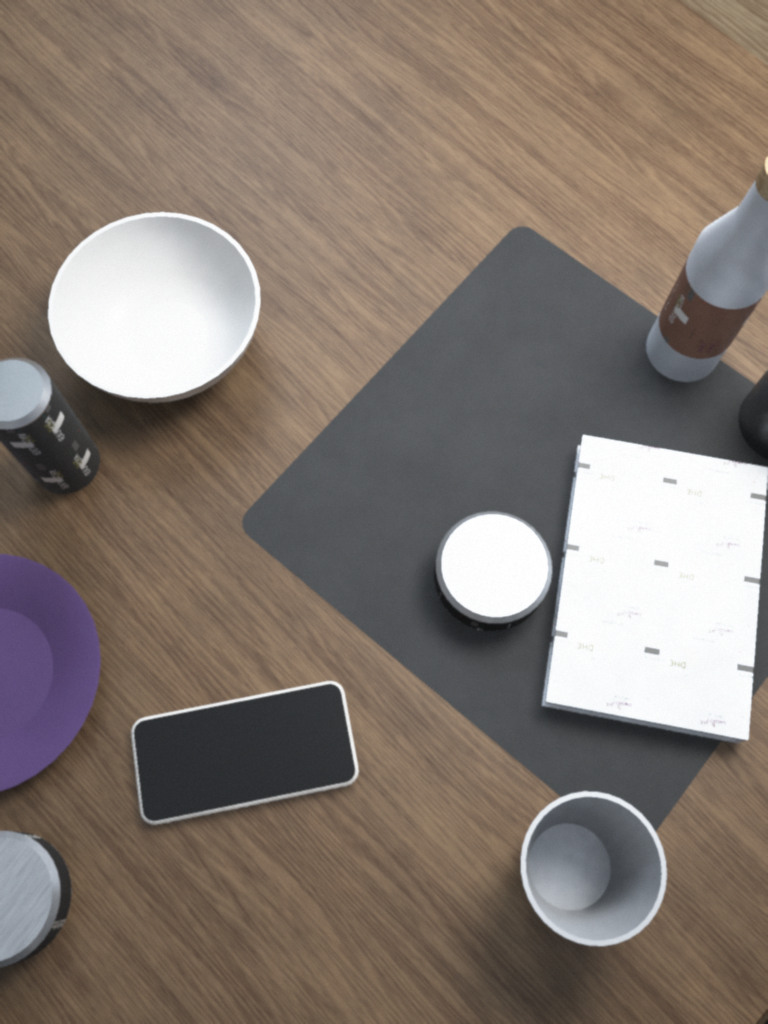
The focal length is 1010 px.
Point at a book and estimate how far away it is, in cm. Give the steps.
Position in the image: (659, 590)
Edges: (644, 724), (682, 453)
Size in pixels = √((682 − 644)² + (724 − 453)²) = 274 px
True size ≈ 20.9 cm
Distance = focal length × true size ÷ size in pixels = 1010 × 20.9 ÷ 274 = 77.0 cm
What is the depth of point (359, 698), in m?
0.742
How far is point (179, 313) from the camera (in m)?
0.841
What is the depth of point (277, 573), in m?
0.772
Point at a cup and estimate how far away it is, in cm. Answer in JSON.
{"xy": [593, 868], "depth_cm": 70.0}
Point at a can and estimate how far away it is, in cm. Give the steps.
Position in the image: (492, 571)
Edges: (493, 512), (493, 630)
Size in pixels = 630 − 512 = 118 px
True size ≈ 8.7 cm
Distance = focal length × true size ÷ size in pixels = 1010 × 8.7 ÷ 118 = 74.5 cm
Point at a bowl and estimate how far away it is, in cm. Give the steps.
Position in the image: (155, 307)
Edges: (49, 308), (258, 308)
Size in pixels = 258 − 49 = 209 px
True size ≈ 16.0 cm
Distance = focal length × true size ÷ size in pixels = 1010 × 16.0 ÷ 209 = 77.3 cm
